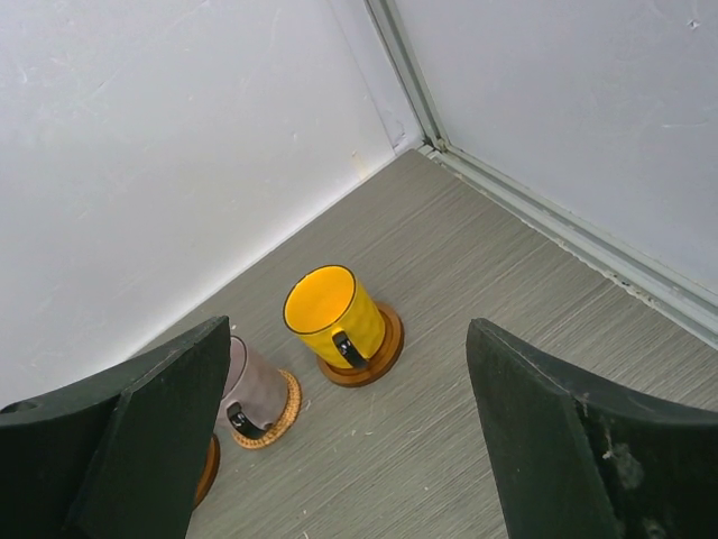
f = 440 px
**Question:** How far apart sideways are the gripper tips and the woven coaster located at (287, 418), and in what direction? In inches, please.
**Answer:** left: 2.8 inches

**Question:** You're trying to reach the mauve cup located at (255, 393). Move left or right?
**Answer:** left

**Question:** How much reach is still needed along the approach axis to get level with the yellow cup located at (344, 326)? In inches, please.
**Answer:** 6.1 inches

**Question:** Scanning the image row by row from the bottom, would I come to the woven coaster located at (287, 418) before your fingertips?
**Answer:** yes

